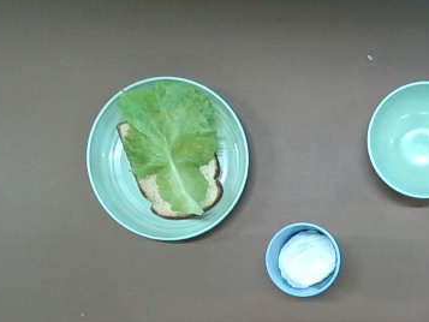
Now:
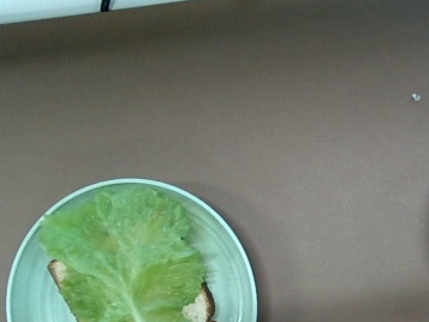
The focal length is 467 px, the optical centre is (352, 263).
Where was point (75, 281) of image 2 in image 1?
[132, 139]
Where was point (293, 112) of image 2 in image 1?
[290, 54]
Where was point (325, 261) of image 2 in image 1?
[295, 154]
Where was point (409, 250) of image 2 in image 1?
[349, 155]
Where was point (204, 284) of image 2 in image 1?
[216, 155]
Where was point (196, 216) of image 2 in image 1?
[217, 111]
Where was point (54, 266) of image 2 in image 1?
[121, 126]
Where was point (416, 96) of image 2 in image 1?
[370, 57]
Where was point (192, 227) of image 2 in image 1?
[213, 117]
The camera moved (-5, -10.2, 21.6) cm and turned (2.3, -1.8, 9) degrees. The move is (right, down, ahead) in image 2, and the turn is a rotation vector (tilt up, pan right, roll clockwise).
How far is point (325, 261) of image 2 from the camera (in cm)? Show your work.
Same point in image 1: (295, 154)
Lens distortion: small
Corrected for the turn = (295, 154) rotated by (-2.3, 1.8, -9) degrees = (296, 183)
Disparity in y = 183 - 261 = -78 px
Pixels from centre = 183 - 263 = -80 px
Depth = (focal length * move down - pixels from centre * move ahead) / disparity = (467 * (-10.2) - (-80) * 21.6) / (-78) = (-4763.4 - (-1728)) / (-78) = -3035.4 / (-78) = 38.9 cm
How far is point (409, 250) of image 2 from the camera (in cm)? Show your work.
Same point in image 1: (349, 155)
Lens distortion: small
Corrected for the turn = (349, 155) rotated by (-2.3, 1.8, -9) degrees = (348, 175)
Disparity in y = 175 - 250 = -75 px
Pixels from centre = 175 - 263 = -88 px
Depth = (focal length * move down - pixels from centre * move ahead) / disparity = (467 * (-10.2) - (-88) * 21.6) / (-75) = (-4763.4 - (-1900.8)) / (-75) = -2862.6 / (-75) = 38.2 cm
